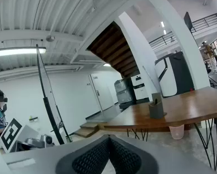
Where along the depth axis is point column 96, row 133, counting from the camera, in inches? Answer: 90.6 inches
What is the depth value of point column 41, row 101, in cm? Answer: 254.0 centimeters
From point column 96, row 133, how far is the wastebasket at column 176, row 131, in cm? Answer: 207.1 centimeters
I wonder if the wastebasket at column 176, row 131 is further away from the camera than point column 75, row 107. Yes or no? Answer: no
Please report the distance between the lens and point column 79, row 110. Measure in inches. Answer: 127.1 inches
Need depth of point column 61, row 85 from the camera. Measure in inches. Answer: 120.9 inches
